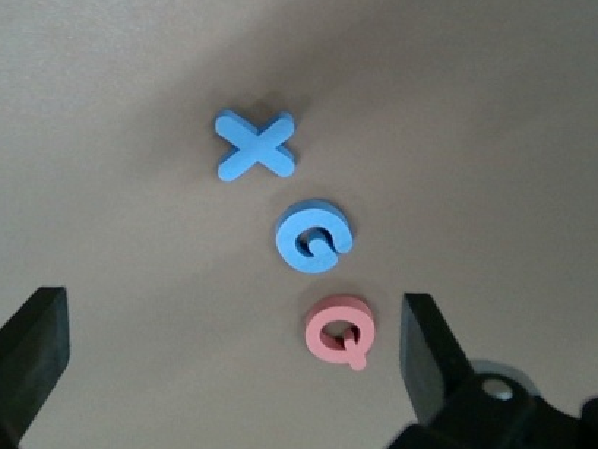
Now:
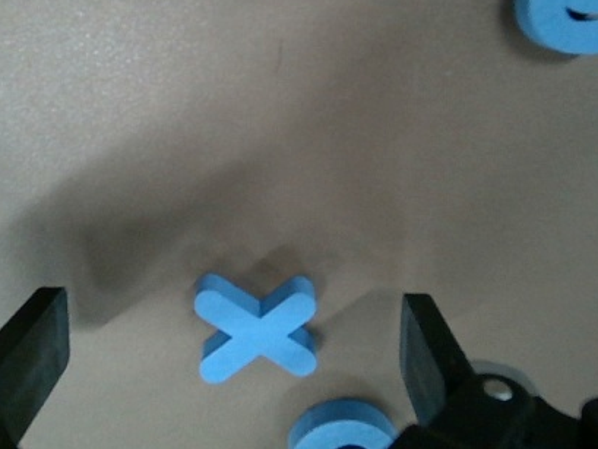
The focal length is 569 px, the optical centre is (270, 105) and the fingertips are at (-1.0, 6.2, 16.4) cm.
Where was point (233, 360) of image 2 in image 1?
[240, 165]
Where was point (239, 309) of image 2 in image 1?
[244, 129]
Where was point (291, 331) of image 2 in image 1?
[278, 145]
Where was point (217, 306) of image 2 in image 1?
[230, 127]
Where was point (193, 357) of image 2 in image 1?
[214, 164]
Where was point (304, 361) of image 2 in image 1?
[286, 167]
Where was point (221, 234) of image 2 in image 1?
[233, 82]
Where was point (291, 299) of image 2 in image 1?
[278, 122]
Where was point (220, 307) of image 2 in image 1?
[232, 128]
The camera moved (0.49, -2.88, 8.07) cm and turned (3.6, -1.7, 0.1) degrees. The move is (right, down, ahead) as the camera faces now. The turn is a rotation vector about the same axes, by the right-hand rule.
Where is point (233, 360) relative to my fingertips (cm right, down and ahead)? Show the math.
In image 1: (240, 165)
Lens distortion: small
With the camera's turn undone = (240, 165) rotated by (-3.6, 1.7, -0.1) degrees = (257, 201)
Disparity in y = 201 - 360 = -159 px
Pixels from centre = 201 - 105 = 96 px
Depth = (focal length · move down - pixels from centre · move ahead) / disparity = (569 · (-2.88) - 96 · 8.07) / (-159) = (-1638.72 - 774.72) / (-159) = -2413.44 / (-159) = 15.2 cm
Right of the camera = (x - centre x) · depth / focal length = (233 - 270) · 15.2 / 569 = -1.0 cm
Down from the camera = (y - centre y) · depth / focal length = (360 - 105) · 15.2 / 569 = 6.8 cm
Offset = (right, down, depth) - fingertips = (-1.0, 6.8, 15.2) - (-1.0, 6.2, 16.4) = (0.0, 0.6, -1.2) cm
Is that point where the fingertips would close? yes
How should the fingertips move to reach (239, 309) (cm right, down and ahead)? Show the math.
In image 1: (244, 129)
Lens distortion: small
With the camera's turn undone = (244, 129) rotated by (-3.6, 1.7, -0.1) degrees = (261, 165)
Disparity in y = 165 - 309 = -144 px
Pixels from centre = 165 - 105 = 60 px
Depth = (focal length · move down - pixels from centre · move ahead) / disparity = (569 · (-2.88) - 60 · 8.07) / (-144) = (-1638.72 - 484.2) / (-144) = -2122.92 / (-144) = 14.7 cm
Right of the camera = (x - centre x) · depth / focal length = (239 - 270) · 14.7 / 569 = -0.8 cm
Down from the camera = (y - centre y) · depth / focal length = (309 - 105) · 14.7 / 569 = 5.3 cm
Offset = (right, down, depth) - fingertips = (-0.8, 5.3, 14.7) - (-1.0, 6.2, 16.4) = (0.2, -0.9, -1.7) cm
Is that point where the fingertips would close? maybe
